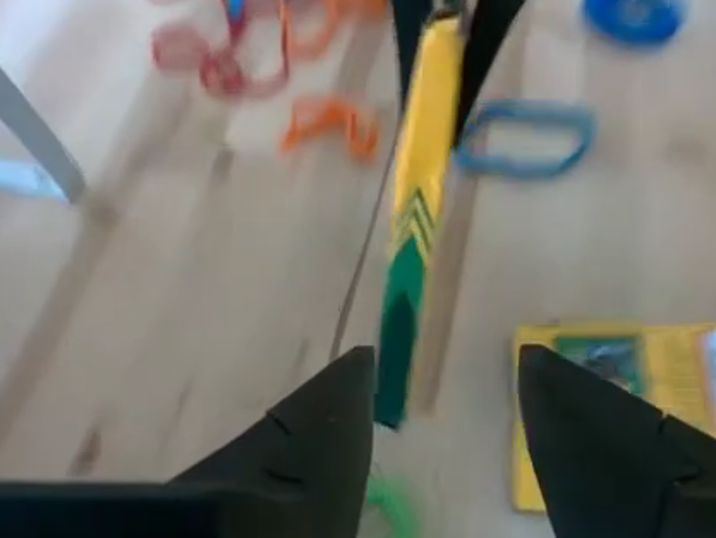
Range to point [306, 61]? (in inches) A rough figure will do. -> 12 inches
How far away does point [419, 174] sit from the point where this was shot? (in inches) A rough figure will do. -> 5 inches
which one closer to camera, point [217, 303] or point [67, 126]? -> point [217, 303]
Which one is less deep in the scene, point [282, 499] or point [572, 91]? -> point [282, 499]
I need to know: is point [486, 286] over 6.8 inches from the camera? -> yes
